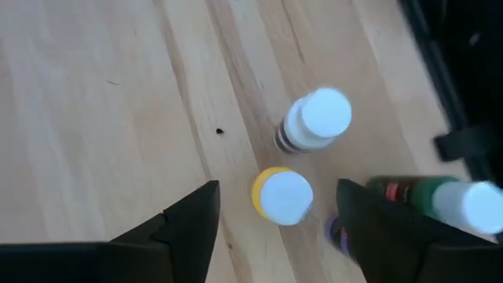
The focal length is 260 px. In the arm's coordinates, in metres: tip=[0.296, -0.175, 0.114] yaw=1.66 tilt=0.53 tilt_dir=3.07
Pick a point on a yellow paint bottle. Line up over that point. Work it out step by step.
Yellow paint bottle: pixel (280, 195)
Spot straight below the gripper: (271, 188)
Error right in the picture: about 0.005 m
Error up in the picture: about -0.003 m
Picture right, in the arm's axes = (cos(yaw), sin(yaw)) = (cos(1.66), sin(1.66)) = (-0.089, 0.996)
Picture up, in the arm's axes = (-sin(yaw), cos(yaw)) = (-0.996, -0.089)
Move = error right * picture right + error up * picture up = 0.005 * (-0.089, 0.996) + (-0.003) * (-0.996, -0.089) = (0.003, 0.005) m
Goal = tip + move = (0.296, -0.175) + (0.003, 0.005) = (0.299, -0.170) m
Length of the move = sqrt(0.003^2 + 0.005^2) = 0.006 m
Lined up already (within 0.02 m)? 0.006 < 0.02, so yes
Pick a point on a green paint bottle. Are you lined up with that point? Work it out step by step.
Green paint bottle: pixel (436, 196)
Spot straight below the gripper: (271, 188)
Error right in the picture: about 0.099 m
Error up in the picture: about -0.005 m
Picture right, in the arm's axes = (cos(yaw), sin(yaw)) = (cos(1.66), sin(1.66)) = (-0.089, 0.996)
Picture up, in the arm's axes = (-sin(yaw), cos(yaw)) = (-0.996, -0.089)
Move = error right * picture right + error up * picture up = 0.099 * (-0.089, 0.996) + (-0.005) * (-0.996, -0.089) = (-0.004, 0.099) m
Goal = tip + move = (0.296, -0.175) + (-0.004, 0.099) = (0.292, -0.076) m
Length of the move = sqrt((-0.004)^2 + 0.099^2) = 0.099 m
Lined up (within 0.02 m)? 0.099 >= 0.02, so no
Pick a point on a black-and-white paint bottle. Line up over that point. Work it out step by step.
Black-and-white paint bottle: pixel (310, 122)
Spot straight below the gripper: (271, 188)
Error right in the picture: about 0.020 m
Error up in the picture: about 0.033 m
Picture right, in the arm's axes = (cos(yaw), sin(yaw)) = (cos(1.66), sin(1.66)) = (-0.089, 0.996)
Picture up, in the arm's axes = (-sin(yaw), cos(yaw)) = (-0.996, -0.089)
Move = error right * picture right + error up * picture up = 0.020 * (-0.089, 0.996) + 0.033 * (-0.996, -0.089) = (-0.035, 0.017) m
Goal = tip + move = (0.296, -0.175) + (-0.035, 0.017) = (0.261, -0.158) m
Length of the move = sqrt((-0.035)^2 + 0.017^2) = 0.039 m
Lined up already (within 0.02 m)? 0.039 >= 0.02, so no
